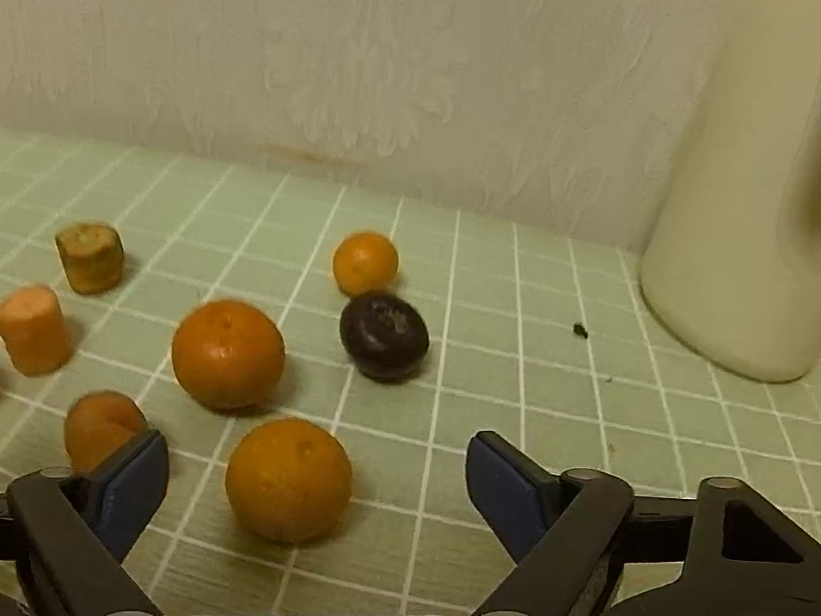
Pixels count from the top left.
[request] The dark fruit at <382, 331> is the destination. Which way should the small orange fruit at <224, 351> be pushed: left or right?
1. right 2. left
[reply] 1
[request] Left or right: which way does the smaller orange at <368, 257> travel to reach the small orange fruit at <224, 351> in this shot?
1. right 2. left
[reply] 2
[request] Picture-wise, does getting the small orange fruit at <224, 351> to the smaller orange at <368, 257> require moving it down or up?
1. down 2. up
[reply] 2
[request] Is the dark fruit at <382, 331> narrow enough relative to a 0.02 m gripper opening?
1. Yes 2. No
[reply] 2
